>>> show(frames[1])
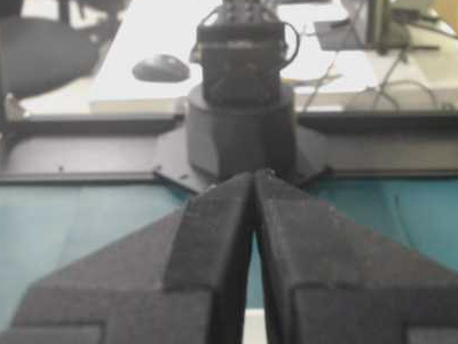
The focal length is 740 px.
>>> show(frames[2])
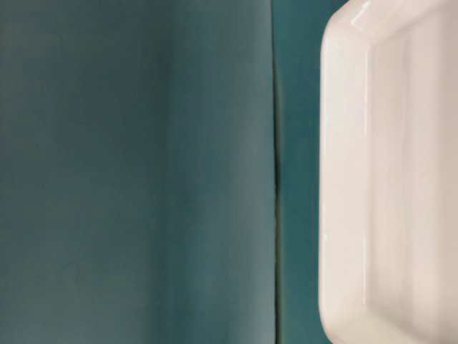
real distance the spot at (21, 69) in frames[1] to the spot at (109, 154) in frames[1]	1.181 meters.
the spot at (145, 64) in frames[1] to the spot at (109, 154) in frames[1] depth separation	0.357 meters.
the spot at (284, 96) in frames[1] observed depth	0.781 meters.
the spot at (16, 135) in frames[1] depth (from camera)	0.946 meters.
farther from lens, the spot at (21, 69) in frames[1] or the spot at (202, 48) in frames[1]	The spot at (21, 69) in frames[1].
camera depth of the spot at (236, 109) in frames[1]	0.748 meters.
